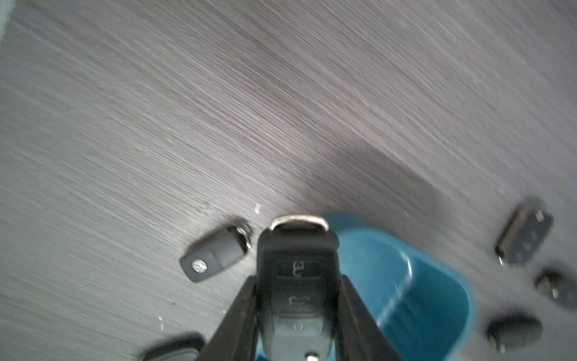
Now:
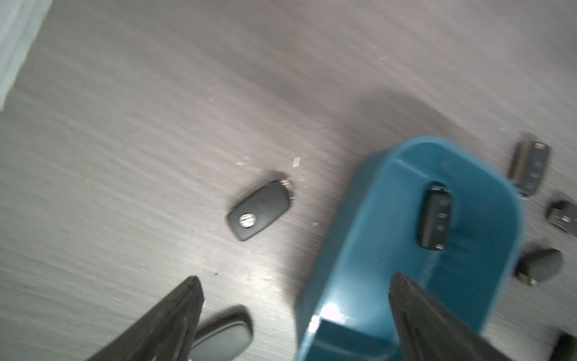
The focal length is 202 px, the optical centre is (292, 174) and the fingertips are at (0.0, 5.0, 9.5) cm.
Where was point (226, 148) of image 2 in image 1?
[185, 189]
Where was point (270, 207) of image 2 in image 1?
[224, 255]
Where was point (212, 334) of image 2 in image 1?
[166, 356]
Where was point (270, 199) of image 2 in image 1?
[224, 247]
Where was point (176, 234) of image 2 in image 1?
[135, 266]
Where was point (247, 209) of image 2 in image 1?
[200, 256]
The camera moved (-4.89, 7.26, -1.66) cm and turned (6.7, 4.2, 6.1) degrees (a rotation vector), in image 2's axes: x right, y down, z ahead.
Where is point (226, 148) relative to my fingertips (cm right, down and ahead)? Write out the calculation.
In image 1: (185, 189)
Lens distortion: small
With the camera's turn undone = (185, 189) rotated by (-6.7, -4.2, -6.1) degrees = (167, 227)
Disparity in y = 227 - 148 = 79 px
Pixels from centre = 227 - 174 = 53 px
Depth = (focal length * move down - pixels from centre * move ahead) / disparity = (202 * 7.26 - 53 * (-1.66)) / 79 = (1466.52 - (-87.98)) / 79 = 1554.5 / 79 = 19.7 cm
Right of the camera = (x - centre x) * depth / focal length = (226 - 292) * 19.7 / 202 = -6.4 cm
Down from the camera = (y - centre y) * depth / focal length = (148 - 174) * 19.7 / 202 = -2.5 cm
Offset = (right, down, depth) - fingertips = (-6.4, -2.5, 19.7) - (0.0, 5.0, 9.5) = (-6.4, -7.5, 10.2) cm
Is that point where the fingertips would close? no
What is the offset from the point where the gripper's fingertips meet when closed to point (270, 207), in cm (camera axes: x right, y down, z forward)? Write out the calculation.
In image 1: (224, 255)
Lens distortion: small
With the camera's turn undone = (224, 255) rotated by (-6.7, -4.2, -6.1) degrees = (214, 295)
Disparity in y = 295 - 207 = 88 px
Pixels from centre = 295 - 174 = 121 px
Depth = (focal length * move down - pixels from centre * move ahead) / disparity = (202 * 7.26 - 121 * (-1.66)) / 88 = (1466.52 - (-200.86)) / 88 = 1667.38 / 88 = 18.9 cm
Right of the camera: about -2.1 cm
Down from the camera: about 2.9 cm
Offset = (right, down, depth) - fingertips = (-2.1, 2.9, 18.9) - (0.0, 5.0, 9.5) = (-2.1, -2.1, 9.4) cm
Is that point where the fingertips would close? no
